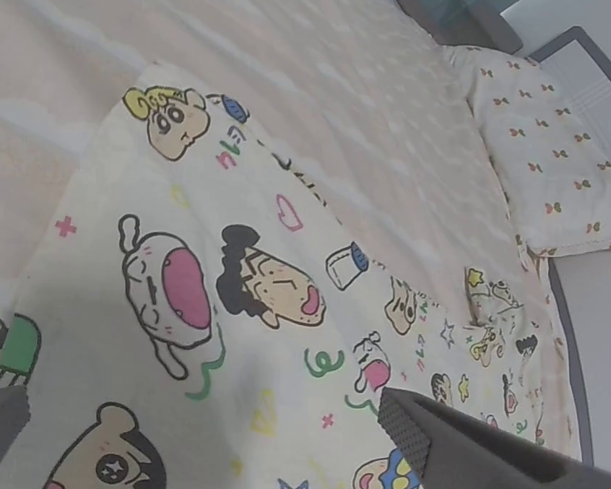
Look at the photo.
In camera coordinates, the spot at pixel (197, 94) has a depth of 18.1 centimetres.
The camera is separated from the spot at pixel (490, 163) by 85.2 centimetres.
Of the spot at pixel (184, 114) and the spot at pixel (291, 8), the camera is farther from the spot at pixel (291, 8).
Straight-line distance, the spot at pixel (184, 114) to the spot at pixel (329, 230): 10.9 centimetres.
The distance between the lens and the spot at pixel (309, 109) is 29.5 centimetres.
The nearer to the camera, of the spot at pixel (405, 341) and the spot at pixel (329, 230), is the spot at pixel (329, 230).
